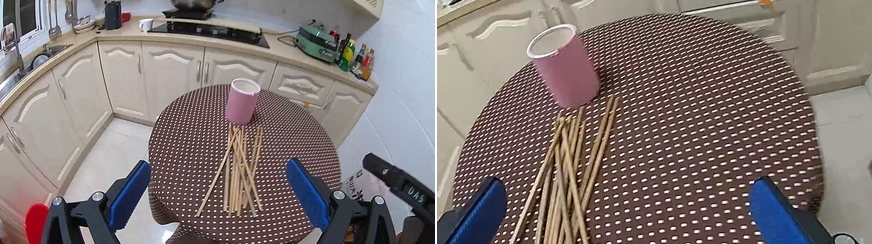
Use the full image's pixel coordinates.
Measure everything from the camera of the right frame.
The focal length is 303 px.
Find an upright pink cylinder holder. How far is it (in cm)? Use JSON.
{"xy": [566, 70], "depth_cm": 42.5}
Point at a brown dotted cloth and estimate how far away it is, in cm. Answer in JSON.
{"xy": [702, 149], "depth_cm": 35.0}
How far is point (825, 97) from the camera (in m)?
1.122
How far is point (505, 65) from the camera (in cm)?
106.9
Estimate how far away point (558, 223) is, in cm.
32.1
